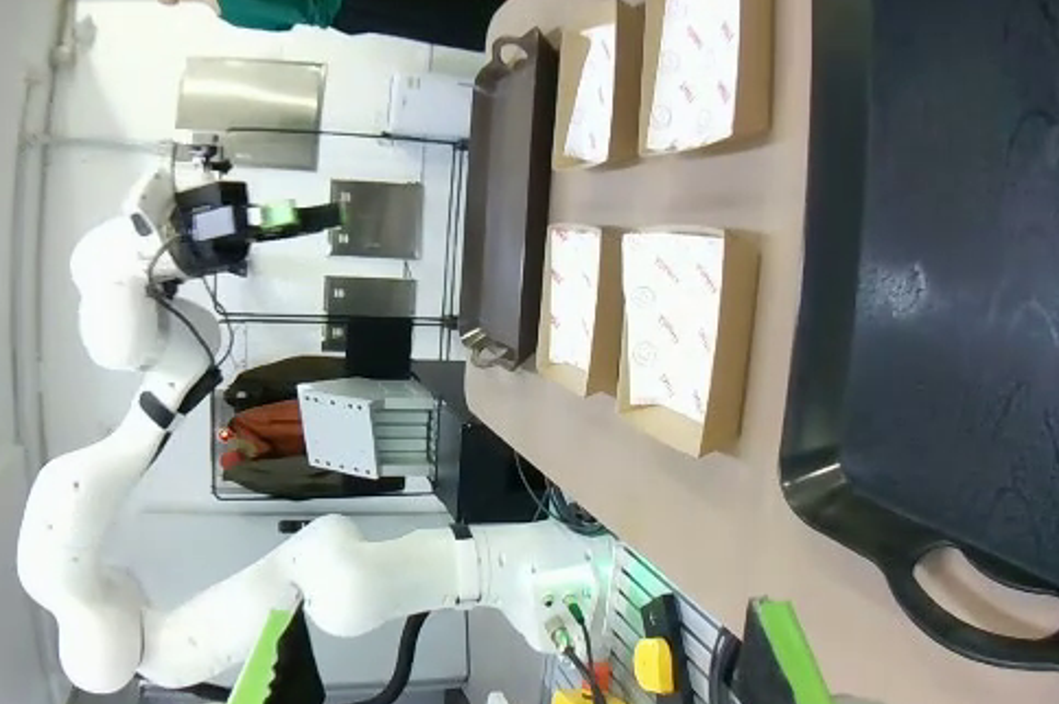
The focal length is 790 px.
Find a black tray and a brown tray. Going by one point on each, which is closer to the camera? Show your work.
Black tray: pixel (1001, 366), depth ≈ 28.9 cm
Brown tray: pixel (510, 322), depth ≈ 95.2 cm
Depths: 28.9 < 95.2
Closer to the camera: black tray
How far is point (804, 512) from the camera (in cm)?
38.5
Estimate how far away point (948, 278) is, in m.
0.317
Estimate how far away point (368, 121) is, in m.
4.193
